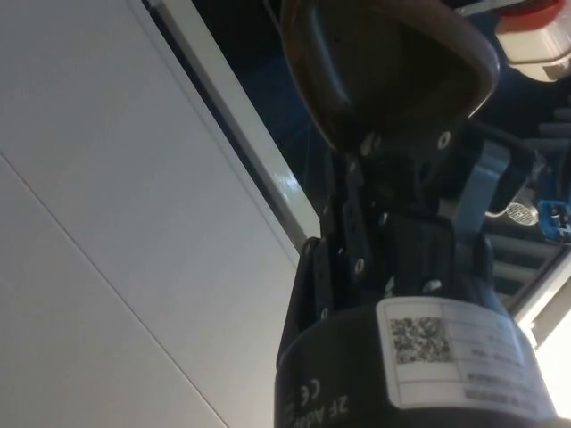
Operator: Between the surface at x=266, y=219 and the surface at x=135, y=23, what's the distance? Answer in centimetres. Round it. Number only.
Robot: 49
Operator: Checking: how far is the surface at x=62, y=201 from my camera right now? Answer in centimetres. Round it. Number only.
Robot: 106
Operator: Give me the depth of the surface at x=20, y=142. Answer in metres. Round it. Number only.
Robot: 1.01
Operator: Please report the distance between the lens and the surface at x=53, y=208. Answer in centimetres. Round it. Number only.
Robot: 105
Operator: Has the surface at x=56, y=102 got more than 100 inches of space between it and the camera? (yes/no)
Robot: No
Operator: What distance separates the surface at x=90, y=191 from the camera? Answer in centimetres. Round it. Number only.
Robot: 108
